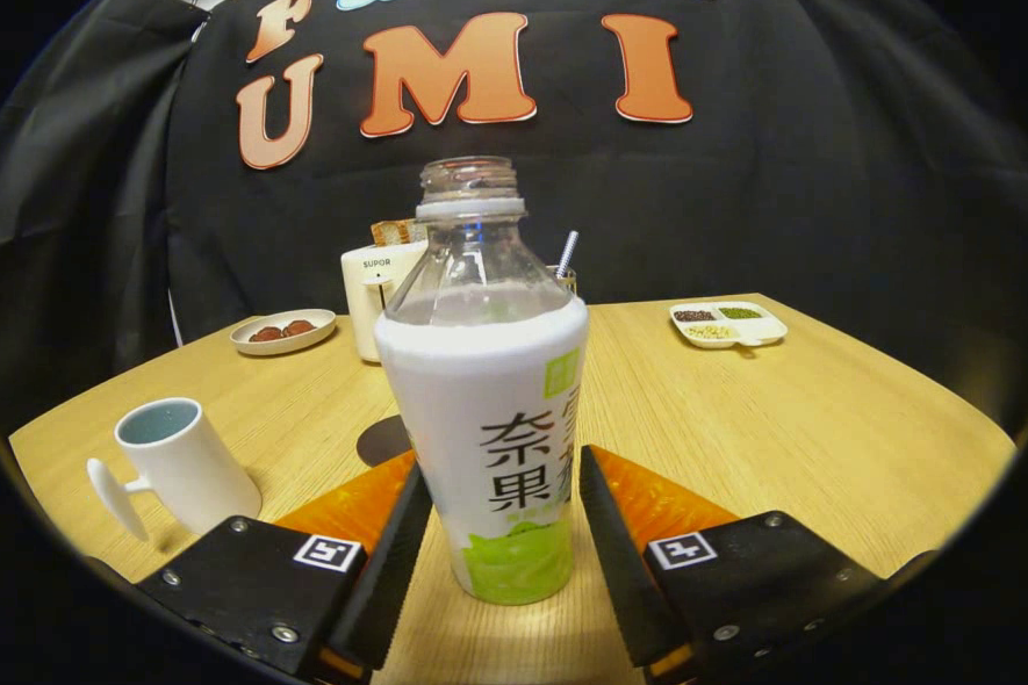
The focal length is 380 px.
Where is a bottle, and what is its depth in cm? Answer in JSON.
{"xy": [486, 409], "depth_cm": 8.9}
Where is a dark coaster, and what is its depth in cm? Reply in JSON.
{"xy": [386, 439], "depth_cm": 29.0}
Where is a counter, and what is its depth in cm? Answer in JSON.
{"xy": [800, 434], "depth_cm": 23.2}
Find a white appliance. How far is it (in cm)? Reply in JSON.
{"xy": [373, 297], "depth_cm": 43.8}
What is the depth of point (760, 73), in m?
0.537
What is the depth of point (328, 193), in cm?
69.4
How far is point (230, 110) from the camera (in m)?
0.682
